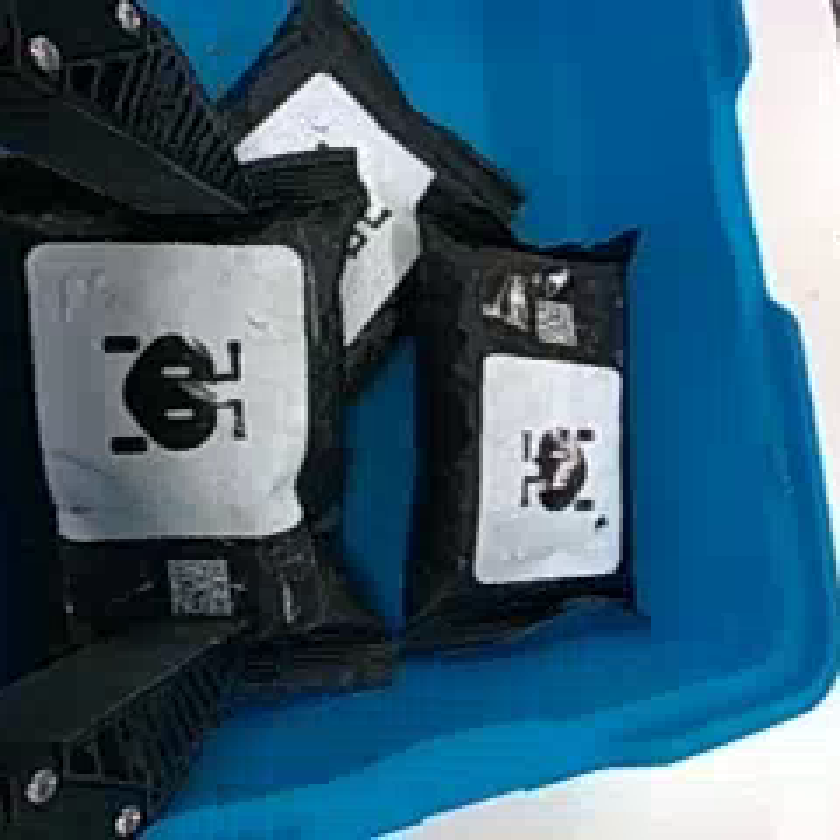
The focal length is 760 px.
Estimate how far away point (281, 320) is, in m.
0.17
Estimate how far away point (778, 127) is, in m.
0.38
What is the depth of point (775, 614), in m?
0.22
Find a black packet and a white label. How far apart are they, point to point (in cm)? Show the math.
Black packet: pixel (159, 383), depth ≈ 16.6 cm
White label: pixel (169, 323), depth ≈ 16.5 cm
Offset in the image plane ≈ 1.3 cm
Depth offset = 16.6 − 16.5 = 0.1 cm
Total distance = √(offset in the image plane² + depth offset²) = √(1.3² + 0.1²) = 1.3 cm
